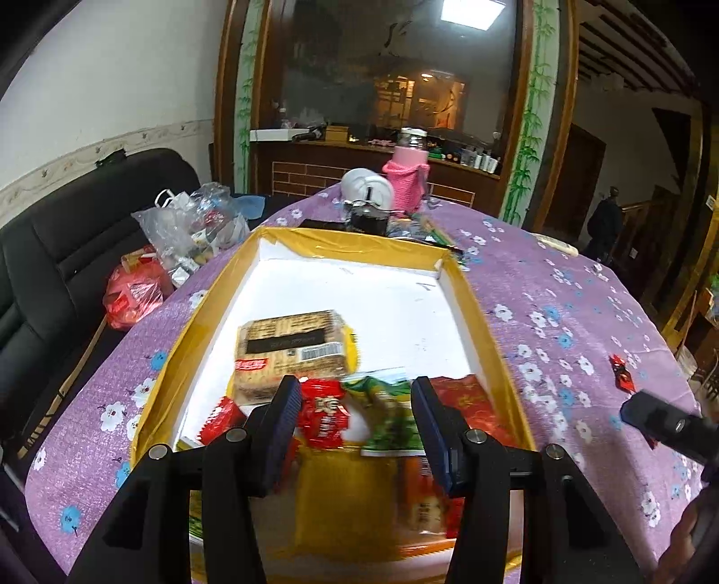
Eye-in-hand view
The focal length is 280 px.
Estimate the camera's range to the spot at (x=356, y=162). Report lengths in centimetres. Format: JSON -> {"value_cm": 112.2}
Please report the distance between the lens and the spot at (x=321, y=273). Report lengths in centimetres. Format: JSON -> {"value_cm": 31.0}
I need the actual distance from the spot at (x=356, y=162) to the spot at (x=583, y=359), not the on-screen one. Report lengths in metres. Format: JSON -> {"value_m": 1.167}
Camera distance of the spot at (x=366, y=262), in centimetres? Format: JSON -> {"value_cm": 32.6}
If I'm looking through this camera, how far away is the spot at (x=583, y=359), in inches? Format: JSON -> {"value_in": 10.1}
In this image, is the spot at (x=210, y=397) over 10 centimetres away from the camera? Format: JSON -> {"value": true}
